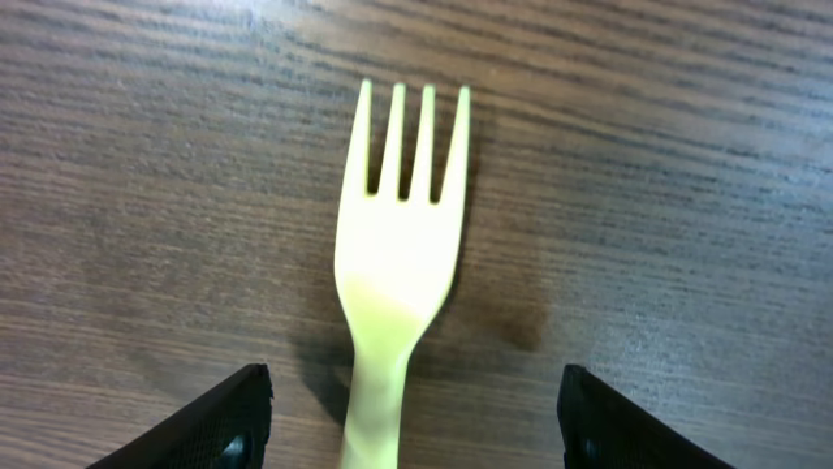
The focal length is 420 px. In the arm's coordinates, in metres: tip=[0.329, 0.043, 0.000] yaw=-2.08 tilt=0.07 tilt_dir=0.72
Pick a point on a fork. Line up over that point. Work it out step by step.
Fork: pixel (397, 235)
Where the gripper would land: (414, 371)
Offset right in the picture ≈ -0.004 m
Offset up in the picture ≈ 0.033 m
Picture right, in the arm's axes = (cos(yaw), sin(yaw)) = (cos(-2.08), sin(-2.08)) = (-0.487, -0.873)
Picture up, in the arm's axes = (-sin(yaw), cos(yaw)) = (0.873, -0.487)
Move = offset right · picture right + offset up · picture up = -0.004 · (-0.487, -0.873) + 0.033 · (0.873, -0.487) = (0.031, -0.013) m
Target = tip + move = (0.329, 0.043) + (0.031, -0.013) = (0.360, 0.030) m
Length of the move = √(0.031² + (-0.013)²) = 0.034 m
Lined up to begin with (within 0.02 m)? 0.034 ≥ 0.02, so no
